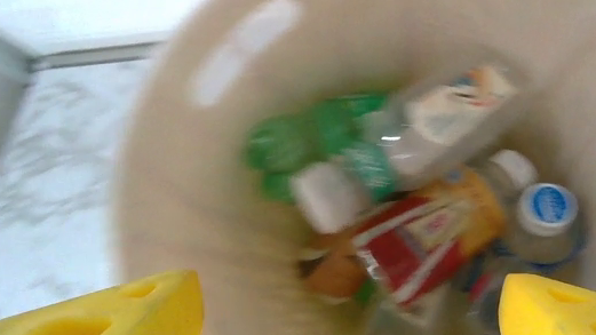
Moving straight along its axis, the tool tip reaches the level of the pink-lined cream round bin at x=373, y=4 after 23.7 cm.
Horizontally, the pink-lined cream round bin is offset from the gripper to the right.
